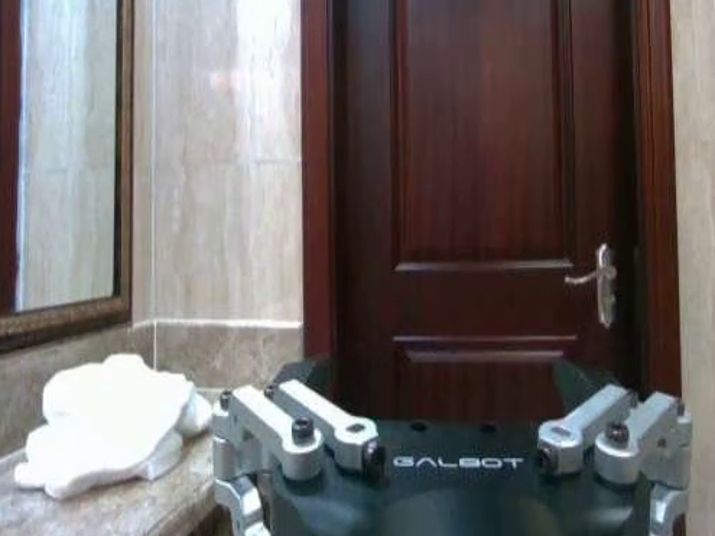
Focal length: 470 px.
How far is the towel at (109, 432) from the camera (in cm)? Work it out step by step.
True span ≈ 18.7 cm
Endpoints: (93, 363), (121, 481)
Span in the image = √((121 − 93)² + (481 − 363)²) = 121 px
Distance from the camera = focal length × true span ÷ span in the image = 470 × 18.7 ÷ 121 = 72.6 cm
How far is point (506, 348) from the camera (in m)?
1.15
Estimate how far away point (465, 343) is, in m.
1.16
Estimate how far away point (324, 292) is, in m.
1.08
